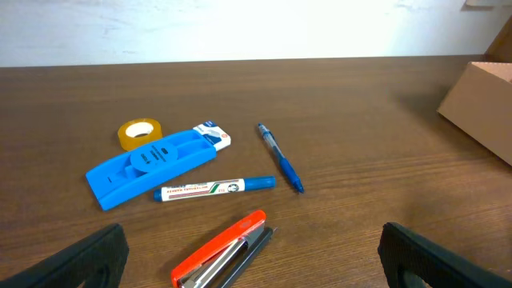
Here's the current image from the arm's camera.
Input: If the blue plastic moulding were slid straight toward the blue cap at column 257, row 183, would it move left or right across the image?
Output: right
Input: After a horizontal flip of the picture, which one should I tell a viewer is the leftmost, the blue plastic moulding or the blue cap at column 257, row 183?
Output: the blue cap
